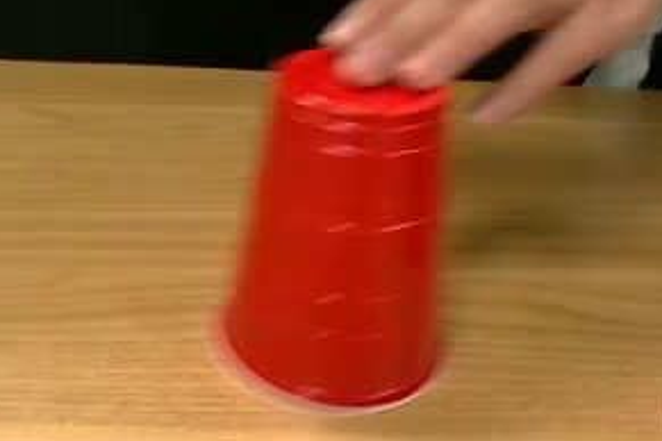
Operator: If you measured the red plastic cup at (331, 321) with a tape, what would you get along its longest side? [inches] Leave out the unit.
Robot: 4.7
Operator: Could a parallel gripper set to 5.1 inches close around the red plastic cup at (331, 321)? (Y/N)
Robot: Y.
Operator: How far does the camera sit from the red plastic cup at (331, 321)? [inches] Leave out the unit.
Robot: 12.6
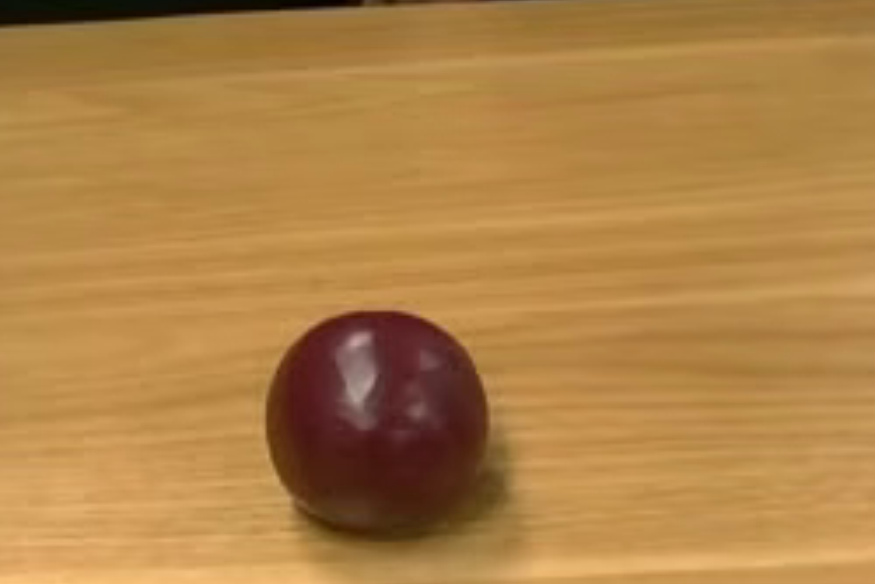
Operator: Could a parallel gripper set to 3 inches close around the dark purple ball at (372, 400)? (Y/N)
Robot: Y.
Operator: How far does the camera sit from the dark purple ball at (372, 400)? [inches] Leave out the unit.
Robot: 12.2
